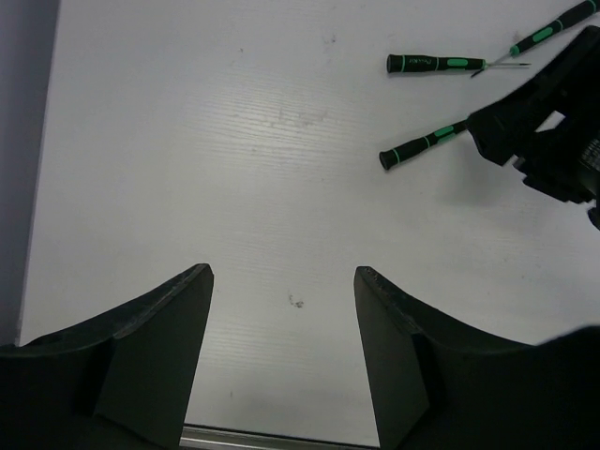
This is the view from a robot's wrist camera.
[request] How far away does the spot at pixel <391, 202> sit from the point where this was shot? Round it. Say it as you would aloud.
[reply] Thirty-seven centimetres.
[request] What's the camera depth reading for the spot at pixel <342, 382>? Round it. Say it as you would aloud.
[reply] Thirty-eight centimetres.
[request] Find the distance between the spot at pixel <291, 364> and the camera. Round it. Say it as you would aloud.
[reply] Thirty-eight centimetres.
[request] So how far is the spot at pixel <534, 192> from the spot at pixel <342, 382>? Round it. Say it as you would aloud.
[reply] Twenty-eight centimetres.
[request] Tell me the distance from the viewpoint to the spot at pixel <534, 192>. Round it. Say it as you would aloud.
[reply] Thirty-seven centimetres.
